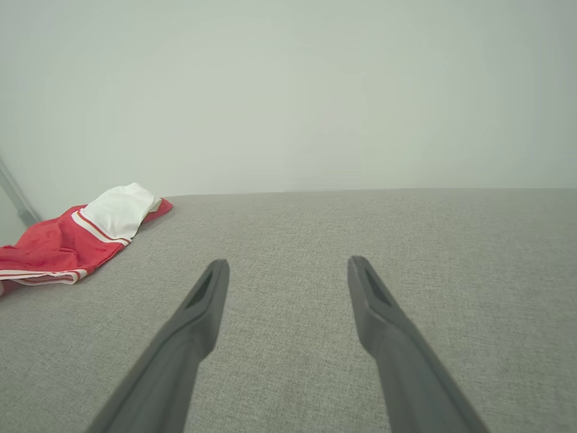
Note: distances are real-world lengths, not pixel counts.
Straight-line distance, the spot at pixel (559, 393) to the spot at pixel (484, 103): 0.456 metres.
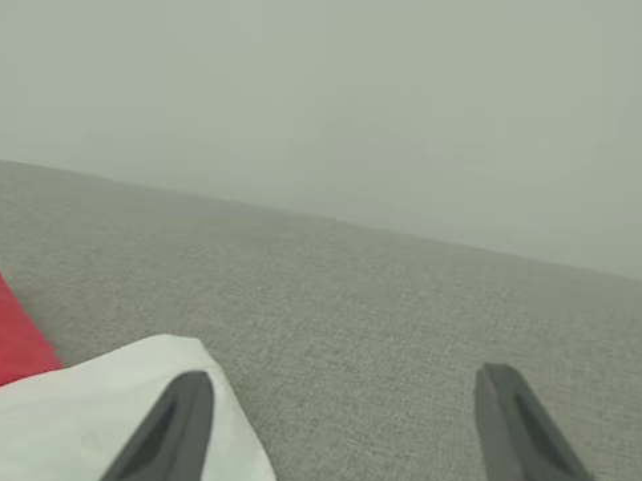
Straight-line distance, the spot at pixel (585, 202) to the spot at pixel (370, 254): 0.228 metres.
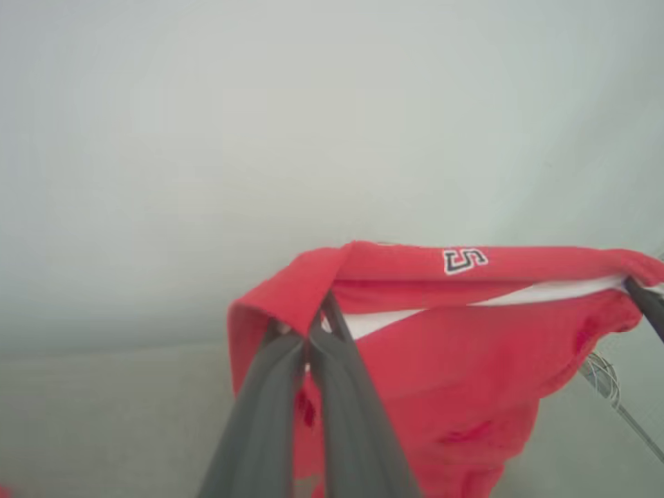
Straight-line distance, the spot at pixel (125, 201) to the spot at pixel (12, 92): 0.129 metres.
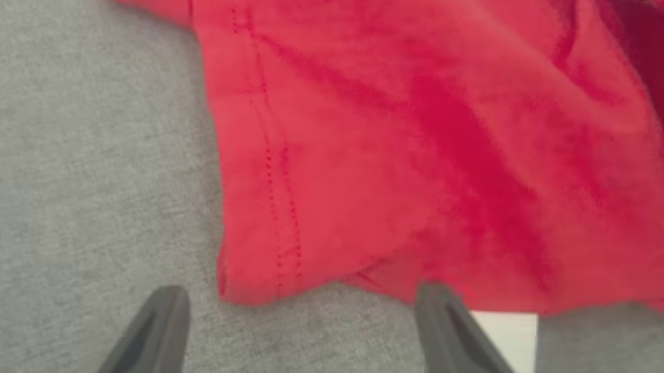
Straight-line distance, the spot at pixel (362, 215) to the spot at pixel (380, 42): 0.055 metres.
